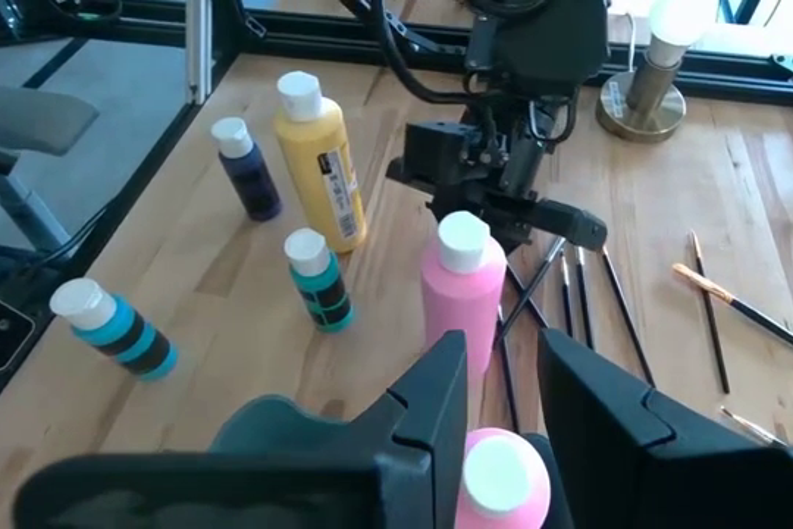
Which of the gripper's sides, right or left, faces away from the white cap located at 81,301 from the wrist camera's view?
Right.
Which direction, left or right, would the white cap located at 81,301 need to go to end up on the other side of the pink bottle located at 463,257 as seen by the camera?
Right.
